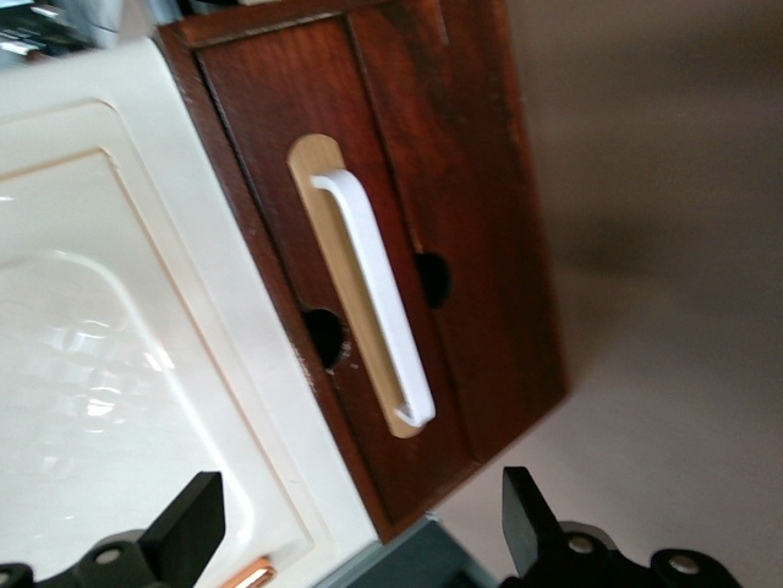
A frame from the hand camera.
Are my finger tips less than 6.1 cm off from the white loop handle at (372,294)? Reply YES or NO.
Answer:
NO
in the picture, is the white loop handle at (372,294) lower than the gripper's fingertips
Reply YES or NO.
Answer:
NO
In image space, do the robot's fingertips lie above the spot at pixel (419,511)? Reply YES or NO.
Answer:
YES
